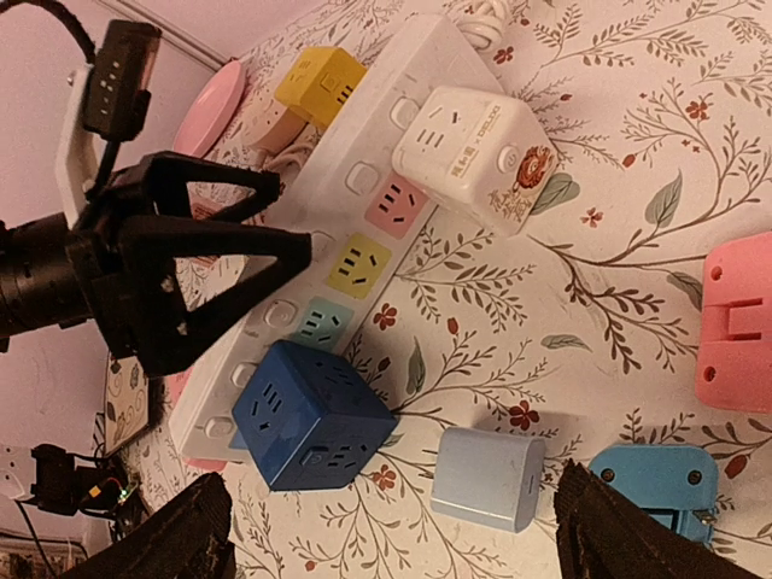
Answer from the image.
Ignoring left and right, is the pink plug near (736, 320) up or down from the blue plug near (658, 483) in the picture?
Answer:
Up
To be placed on the blue cube near (311, 414), does the pink plug near (736, 320) have to go down or up in the frame?
Answer:
Down
The blue plug near (658, 483) stays put; if you carried the blue cube near (311, 414) there, would you move it right or left across the image?
Answer:
Right
